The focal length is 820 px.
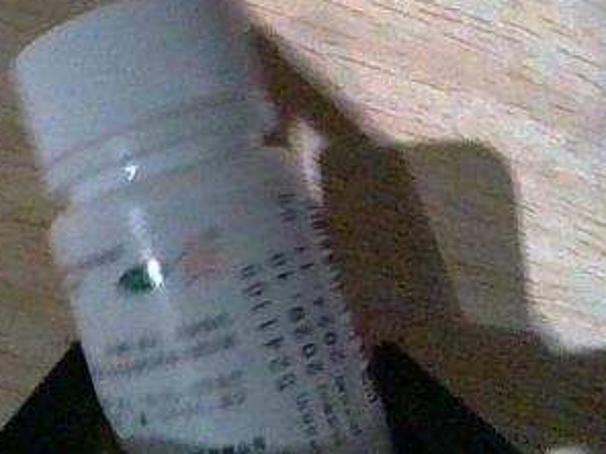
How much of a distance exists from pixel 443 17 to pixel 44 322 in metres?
0.070

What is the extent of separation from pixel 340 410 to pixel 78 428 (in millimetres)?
26

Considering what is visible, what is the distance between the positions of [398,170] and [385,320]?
0.067ft

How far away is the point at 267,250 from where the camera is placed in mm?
82

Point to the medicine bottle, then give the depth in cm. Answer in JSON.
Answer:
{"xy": [197, 307], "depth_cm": 8.0}

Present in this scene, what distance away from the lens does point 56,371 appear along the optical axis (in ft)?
0.290

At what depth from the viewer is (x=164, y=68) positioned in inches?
3.18

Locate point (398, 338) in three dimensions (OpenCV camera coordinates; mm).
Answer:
(12, 15, 114)

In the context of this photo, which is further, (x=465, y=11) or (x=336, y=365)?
(x=465, y=11)

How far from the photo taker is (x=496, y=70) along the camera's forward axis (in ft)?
0.397

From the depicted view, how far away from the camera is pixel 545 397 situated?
4.72 inches

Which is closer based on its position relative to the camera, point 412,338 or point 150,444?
point 150,444

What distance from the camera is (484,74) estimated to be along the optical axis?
0.120 metres

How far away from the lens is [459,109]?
0.119m

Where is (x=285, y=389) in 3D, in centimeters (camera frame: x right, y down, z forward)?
(-0.2, 1.6, 8.1)

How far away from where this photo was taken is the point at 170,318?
0.080 metres
